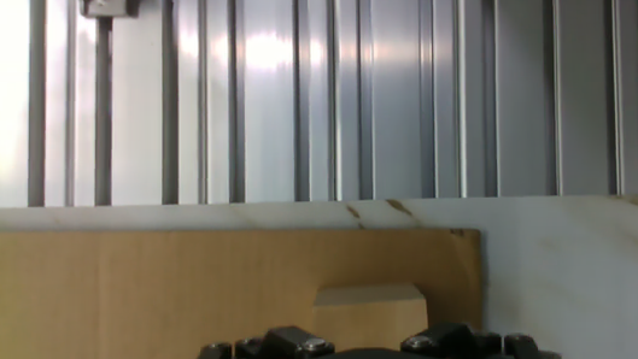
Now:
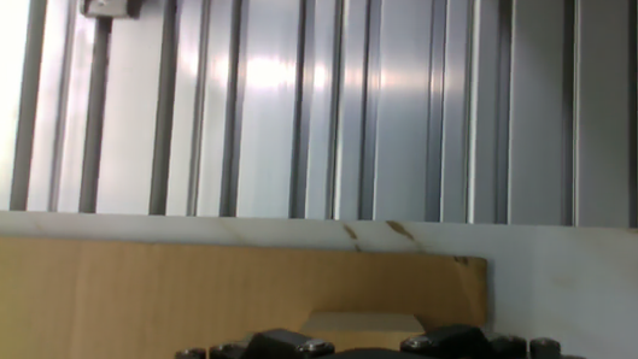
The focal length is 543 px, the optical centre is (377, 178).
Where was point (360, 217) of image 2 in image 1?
[361, 195]
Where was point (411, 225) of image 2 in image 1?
[409, 202]
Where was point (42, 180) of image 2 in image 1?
[57, 177]
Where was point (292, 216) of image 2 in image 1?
[298, 199]
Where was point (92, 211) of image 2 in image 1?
[107, 204]
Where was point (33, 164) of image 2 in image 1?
[46, 162]
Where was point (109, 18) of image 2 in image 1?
[109, 18]
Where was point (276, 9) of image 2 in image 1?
[271, 1]
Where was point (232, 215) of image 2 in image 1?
[241, 200]
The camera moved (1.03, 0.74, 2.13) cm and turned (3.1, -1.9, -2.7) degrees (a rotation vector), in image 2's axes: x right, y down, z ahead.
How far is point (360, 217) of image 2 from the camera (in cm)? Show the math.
Same point in image 1: (361, 195)
Lens distortion: small
With the camera's turn undone = (361, 195) rotated by (-3.1, 1.9, 2.7) degrees = (378, 224)
Disparity in x = 378 − 360 = 18 px
Pixels from centre = 378 − 377 = 1 px
Depth = (focal length × move right − pixels from centre × move ahead) / disparity = (543 × 1.03 − 1 × 2.13) / 18 = (559.29 − 2.13) / 18 = 557.16 / 18 = 31.0 cm
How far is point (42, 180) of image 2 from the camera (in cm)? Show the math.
Same point in image 1: (57, 177)
Lens distortion: small
With the camera's turn undone = (57, 177) rotated by (-3.1, 1.9, 2.7) degrees = (80, 192)
Disparity in x = 80 − 42 = 38 px
Pixels from centre = 80 − 377 = -297 px
Depth = (focal length × move right − pixels from centre × move ahead) / disparity = (543 × 1.03 − (-297) × 2.13) / 38 = (559.29 − (-632.61)) / 38 = 1191.9 / 38 = 31.4 cm
